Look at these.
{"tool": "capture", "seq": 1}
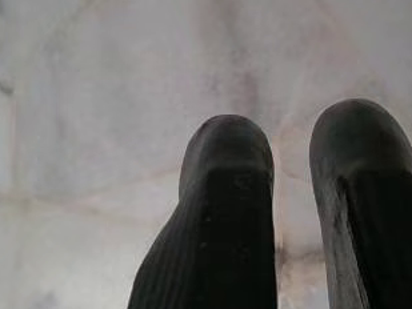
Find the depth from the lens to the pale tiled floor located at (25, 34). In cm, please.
80.8 centimetres

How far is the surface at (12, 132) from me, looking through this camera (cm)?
80.8 centimetres

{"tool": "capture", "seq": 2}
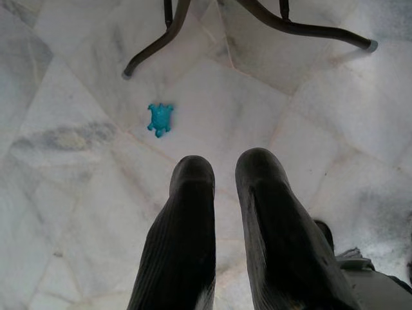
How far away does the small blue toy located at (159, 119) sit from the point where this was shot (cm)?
70.1 centimetres

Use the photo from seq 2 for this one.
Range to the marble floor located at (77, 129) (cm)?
79.0 centimetres

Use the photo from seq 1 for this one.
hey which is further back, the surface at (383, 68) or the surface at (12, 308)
the surface at (12, 308)

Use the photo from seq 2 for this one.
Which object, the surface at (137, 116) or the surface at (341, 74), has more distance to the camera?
the surface at (137, 116)

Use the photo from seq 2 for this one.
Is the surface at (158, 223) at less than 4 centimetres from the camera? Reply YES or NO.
NO

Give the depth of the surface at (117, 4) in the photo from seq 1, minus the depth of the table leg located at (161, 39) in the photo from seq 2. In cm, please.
18.7 centimetres

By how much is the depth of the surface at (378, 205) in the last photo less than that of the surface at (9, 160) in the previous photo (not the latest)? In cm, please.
21.5 centimetres

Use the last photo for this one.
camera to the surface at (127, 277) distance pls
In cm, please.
73.9 centimetres

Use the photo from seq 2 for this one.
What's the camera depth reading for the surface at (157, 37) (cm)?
73.1 centimetres

